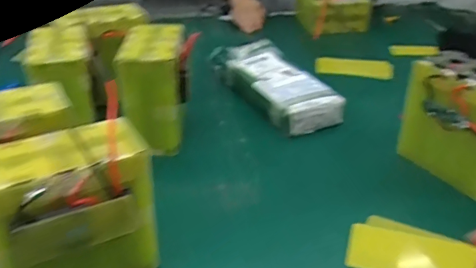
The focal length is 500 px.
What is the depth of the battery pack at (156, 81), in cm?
69.3
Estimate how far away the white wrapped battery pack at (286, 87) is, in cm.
83.7
